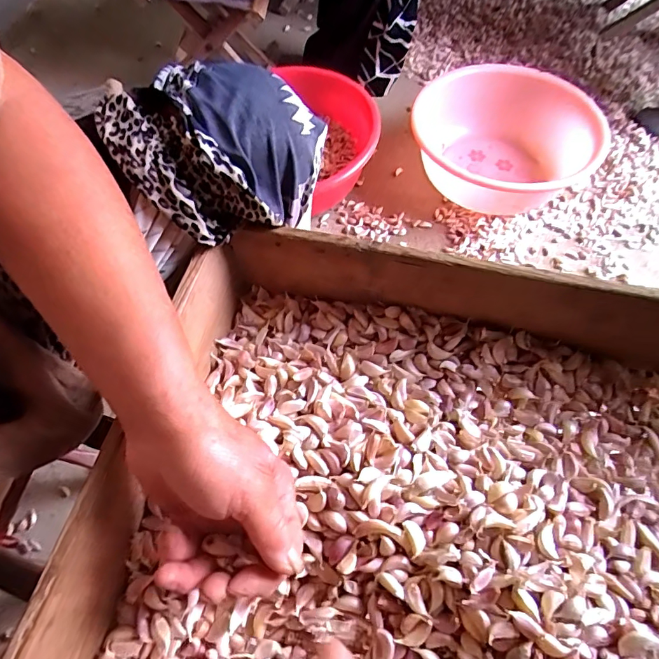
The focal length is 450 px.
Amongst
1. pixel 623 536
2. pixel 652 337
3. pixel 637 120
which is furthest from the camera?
pixel 637 120

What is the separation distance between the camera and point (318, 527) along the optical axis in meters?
0.322

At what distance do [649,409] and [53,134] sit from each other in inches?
19.07

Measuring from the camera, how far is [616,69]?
1.114m

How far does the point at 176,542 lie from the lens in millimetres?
260

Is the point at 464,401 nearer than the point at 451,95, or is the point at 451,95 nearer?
the point at 464,401

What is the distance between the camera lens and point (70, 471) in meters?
0.699

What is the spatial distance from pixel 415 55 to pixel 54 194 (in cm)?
123.9

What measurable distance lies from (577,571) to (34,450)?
387 mm

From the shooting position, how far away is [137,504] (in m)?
0.317

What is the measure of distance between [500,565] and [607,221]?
0.821m

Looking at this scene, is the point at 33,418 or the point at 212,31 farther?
the point at 212,31

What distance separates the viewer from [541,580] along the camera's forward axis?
292 millimetres

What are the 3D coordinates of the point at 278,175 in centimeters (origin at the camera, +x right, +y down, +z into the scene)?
(-4.0, -12.2, 35.8)

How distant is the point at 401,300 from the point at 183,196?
19.6 centimetres

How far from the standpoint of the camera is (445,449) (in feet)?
1.121

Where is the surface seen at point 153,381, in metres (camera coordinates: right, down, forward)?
(-0.098, 0.029, 0.252)

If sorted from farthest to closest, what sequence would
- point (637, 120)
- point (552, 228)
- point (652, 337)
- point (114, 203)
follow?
point (637, 120)
point (552, 228)
point (652, 337)
point (114, 203)

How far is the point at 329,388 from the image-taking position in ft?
1.212

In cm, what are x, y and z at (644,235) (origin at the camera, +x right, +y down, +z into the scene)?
(61.4, -18.4, 88.0)

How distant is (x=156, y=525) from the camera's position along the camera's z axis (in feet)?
1.074

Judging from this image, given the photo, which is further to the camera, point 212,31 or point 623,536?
point 212,31

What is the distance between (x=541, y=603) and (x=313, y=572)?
0.151 meters
